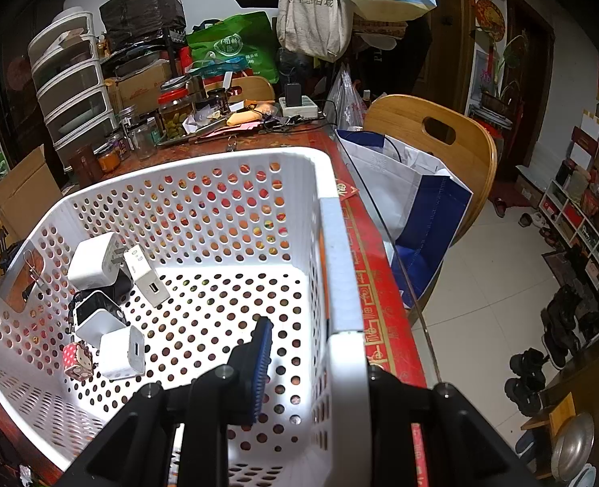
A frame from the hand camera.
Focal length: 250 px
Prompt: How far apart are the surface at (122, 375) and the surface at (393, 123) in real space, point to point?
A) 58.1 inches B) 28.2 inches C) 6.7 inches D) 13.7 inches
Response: B

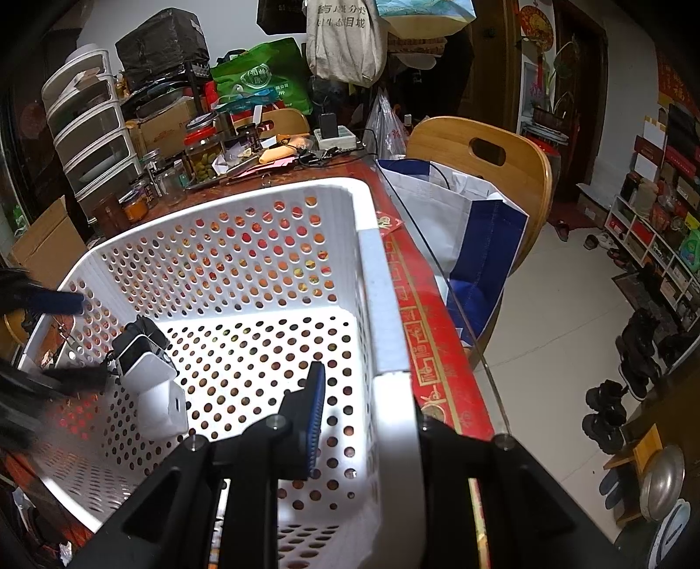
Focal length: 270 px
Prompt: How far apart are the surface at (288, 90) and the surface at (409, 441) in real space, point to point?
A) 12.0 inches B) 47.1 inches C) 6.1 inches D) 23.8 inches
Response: B

